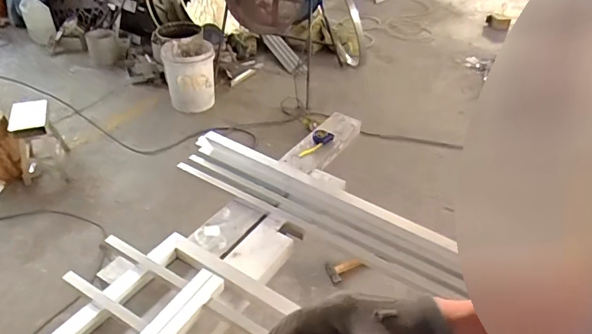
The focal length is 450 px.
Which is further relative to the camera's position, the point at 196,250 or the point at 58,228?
the point at 58,228

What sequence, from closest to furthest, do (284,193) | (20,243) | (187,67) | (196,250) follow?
(196,250)
(284,193)
(20,243)
(187,67)

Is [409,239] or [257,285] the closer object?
[257,285]

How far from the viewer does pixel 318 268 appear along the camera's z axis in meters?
1.812

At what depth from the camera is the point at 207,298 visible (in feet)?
3.648

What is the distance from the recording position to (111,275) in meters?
1.291

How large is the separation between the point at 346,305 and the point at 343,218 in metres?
0.922

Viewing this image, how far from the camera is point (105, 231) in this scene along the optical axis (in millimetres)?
2093

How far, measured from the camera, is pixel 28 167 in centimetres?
228.0

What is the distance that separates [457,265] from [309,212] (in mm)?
448

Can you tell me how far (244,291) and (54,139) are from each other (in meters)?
1.696

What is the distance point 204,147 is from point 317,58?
4.248 ft

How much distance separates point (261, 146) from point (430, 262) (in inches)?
56.74

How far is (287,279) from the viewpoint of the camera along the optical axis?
179.3 centimetres

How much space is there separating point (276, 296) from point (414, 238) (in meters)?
0.439

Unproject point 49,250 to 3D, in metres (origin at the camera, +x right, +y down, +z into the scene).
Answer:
(-1.063, 0.360, 1.943)

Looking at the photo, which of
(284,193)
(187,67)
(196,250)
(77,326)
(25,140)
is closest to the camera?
(77,326)

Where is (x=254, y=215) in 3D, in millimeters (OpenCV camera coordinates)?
(-127, 148, 1387)

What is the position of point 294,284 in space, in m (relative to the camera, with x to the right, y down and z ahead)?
(-0.005, 0.470, 1.805)

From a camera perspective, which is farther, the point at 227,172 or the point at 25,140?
the point at 25,140

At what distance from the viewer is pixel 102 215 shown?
2.113 meters

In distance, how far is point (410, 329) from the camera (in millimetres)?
409

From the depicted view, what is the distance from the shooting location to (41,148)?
2.299m
